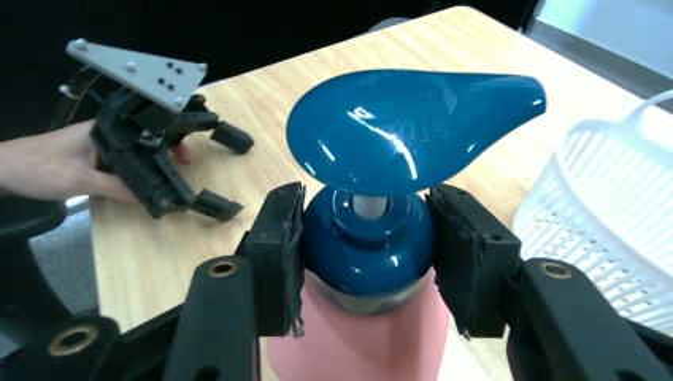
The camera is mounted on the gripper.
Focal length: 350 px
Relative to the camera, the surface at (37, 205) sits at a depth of 32 centimetres.
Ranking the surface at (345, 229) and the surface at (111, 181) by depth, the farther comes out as the surface at (111, 181).
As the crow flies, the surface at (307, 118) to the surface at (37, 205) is 37 centimetres.
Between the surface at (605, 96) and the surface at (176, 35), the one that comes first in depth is the surface at (605, 96).
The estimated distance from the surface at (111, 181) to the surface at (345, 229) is 28 centimetres.
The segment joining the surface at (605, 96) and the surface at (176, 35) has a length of 112 centimetres.
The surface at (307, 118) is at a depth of 7 centimetres.
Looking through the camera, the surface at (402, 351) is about 9 centimetres away.
